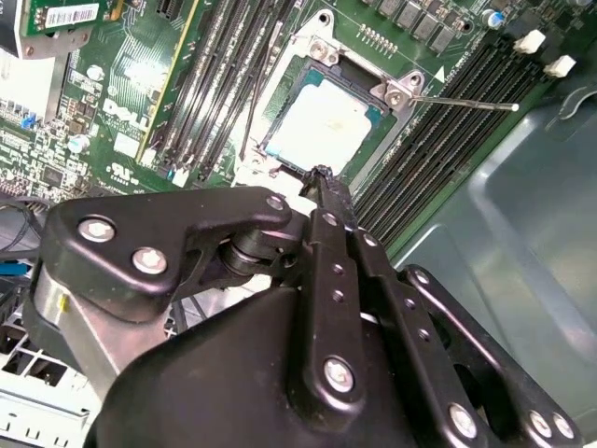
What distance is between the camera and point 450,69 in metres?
0.191

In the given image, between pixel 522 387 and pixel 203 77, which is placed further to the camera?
pixel 203 77

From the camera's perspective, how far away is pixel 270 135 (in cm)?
21.0

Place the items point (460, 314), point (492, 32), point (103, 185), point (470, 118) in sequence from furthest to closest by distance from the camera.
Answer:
point (103, 185)
point (470, 118)
point (492, 32)
point (460, 314)

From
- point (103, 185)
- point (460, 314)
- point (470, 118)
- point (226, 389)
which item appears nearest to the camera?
point (226, 389)

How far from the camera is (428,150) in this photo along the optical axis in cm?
21.4

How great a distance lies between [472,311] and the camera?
0.581 ft

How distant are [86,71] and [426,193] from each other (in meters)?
0.208

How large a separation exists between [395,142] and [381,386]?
0.536 feet

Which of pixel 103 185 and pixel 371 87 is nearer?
pixel 371 87

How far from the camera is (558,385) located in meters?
0.127

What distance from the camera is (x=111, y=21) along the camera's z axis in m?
0.186

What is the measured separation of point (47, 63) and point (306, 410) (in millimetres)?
216

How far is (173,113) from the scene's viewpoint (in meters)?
0.204

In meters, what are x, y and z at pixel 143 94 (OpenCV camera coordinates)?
(-0.086, -0.071, 0.205)

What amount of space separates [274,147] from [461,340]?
14.3 centimetres

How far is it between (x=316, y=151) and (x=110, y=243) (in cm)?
15.4

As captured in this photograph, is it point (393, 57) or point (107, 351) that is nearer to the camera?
point (107, 351)

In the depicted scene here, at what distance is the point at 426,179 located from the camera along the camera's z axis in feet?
0.731

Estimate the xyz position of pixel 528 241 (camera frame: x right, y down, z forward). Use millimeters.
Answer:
(106, 9, 169)

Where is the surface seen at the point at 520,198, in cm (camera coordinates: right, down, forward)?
(11.3, -1.2, 18.7)

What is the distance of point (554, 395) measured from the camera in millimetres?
128

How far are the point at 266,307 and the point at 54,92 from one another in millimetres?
196
